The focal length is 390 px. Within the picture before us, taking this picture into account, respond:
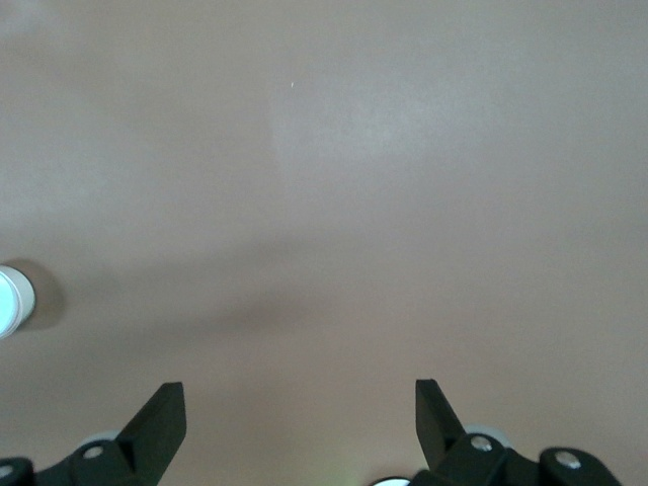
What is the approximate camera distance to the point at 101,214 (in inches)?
24.32

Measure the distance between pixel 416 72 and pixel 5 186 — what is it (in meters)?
0.66

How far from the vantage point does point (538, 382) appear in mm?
662

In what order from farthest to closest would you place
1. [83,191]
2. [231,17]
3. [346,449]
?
1. [346,449]
2. [83,191]
3. [231,17]

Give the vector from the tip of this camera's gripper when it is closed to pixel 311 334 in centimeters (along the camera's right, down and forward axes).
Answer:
(-1.4, 8.9, 48.5)

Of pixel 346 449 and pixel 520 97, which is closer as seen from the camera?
pixel 520 97

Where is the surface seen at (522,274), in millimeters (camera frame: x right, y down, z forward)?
(317, 49, 630)

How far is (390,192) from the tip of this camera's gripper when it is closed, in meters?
0.48

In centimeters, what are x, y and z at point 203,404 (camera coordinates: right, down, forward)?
(-21.3, 27.5, 67.1)

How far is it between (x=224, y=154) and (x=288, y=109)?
0.390 feet

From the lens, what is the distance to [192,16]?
0.57m

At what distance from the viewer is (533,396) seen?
2.186ft

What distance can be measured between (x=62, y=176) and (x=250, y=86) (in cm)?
32.8

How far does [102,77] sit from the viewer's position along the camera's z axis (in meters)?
0.58

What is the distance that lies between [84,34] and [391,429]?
0.79 m

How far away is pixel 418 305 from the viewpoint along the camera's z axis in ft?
2.10

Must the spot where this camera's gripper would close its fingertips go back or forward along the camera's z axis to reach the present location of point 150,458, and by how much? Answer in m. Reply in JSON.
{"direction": "back", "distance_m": 0.043}

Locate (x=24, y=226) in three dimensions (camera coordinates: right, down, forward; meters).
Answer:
(-0.484, -0.029, 0.622)

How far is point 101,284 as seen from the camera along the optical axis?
2.090 ft

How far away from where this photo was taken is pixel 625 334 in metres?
0.65

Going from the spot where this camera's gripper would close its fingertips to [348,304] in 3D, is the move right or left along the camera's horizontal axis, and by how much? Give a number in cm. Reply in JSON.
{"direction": "right", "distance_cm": 4.7}

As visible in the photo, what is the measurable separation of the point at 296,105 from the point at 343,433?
0.55 metres

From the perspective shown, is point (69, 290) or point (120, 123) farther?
point (69, 290)

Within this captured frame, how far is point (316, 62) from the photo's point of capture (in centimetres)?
57.8

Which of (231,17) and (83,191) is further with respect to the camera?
(83,191)

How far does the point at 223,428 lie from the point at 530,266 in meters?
0.58

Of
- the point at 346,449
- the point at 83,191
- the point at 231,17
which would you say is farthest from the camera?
the point at 346,449
